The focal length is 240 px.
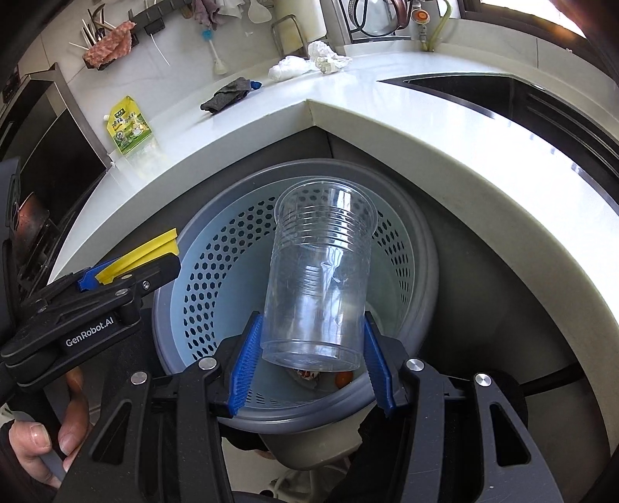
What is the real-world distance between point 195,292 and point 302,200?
0.649 feet

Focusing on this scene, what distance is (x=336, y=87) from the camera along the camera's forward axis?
233mm

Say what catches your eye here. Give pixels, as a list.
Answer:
- clear plastic cup (321, 279)
- sink (503, 97)

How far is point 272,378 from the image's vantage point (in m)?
0.32

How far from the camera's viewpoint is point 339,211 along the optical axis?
0.13 m

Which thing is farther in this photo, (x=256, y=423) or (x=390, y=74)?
(x=390, y=74)

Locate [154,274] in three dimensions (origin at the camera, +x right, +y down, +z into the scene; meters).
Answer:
(-0.093, 0.006, 0.120)

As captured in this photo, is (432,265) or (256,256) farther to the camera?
(256,256)

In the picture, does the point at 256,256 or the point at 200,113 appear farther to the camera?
the point at 200,113

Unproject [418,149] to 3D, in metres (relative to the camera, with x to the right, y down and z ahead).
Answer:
(0.067, -0.072, 0.125)

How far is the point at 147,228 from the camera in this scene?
24.5 cm

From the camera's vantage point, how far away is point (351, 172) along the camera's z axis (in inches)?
8.85

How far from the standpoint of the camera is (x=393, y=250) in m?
0.24

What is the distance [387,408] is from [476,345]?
6.48 inches

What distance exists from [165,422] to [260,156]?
0.27 m

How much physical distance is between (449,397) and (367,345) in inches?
1.82

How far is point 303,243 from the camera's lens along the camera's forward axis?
0.12 metres

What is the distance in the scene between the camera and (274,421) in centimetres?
11.7
